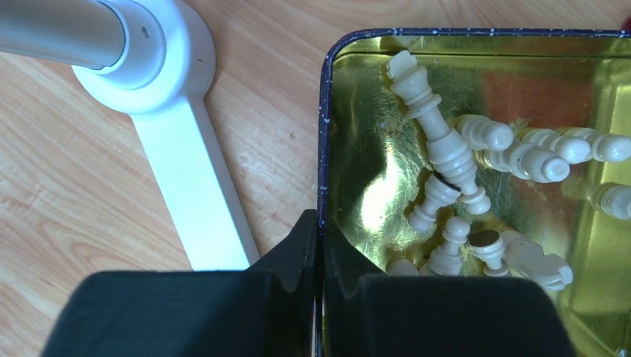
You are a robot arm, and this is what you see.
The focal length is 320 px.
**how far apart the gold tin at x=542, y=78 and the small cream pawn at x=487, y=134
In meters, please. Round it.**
approx 0.04 meters

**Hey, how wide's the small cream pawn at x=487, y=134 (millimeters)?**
Around 14 millimeters, I'd say.

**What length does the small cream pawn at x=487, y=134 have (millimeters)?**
Probably 22 millimeters.

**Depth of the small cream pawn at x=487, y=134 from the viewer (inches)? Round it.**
5 inches or so.

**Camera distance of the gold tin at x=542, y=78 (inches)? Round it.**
Maybe 6 inches.

